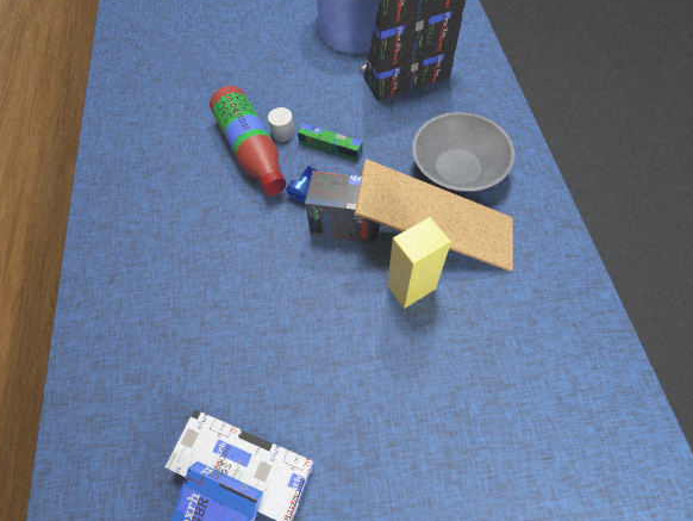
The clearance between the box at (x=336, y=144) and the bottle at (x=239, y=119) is 3.7 centimetres.
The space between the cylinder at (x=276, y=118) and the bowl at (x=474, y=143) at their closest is 16.8 centimetres.
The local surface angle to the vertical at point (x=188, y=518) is 64°.
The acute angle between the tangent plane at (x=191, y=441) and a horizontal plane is 0°.
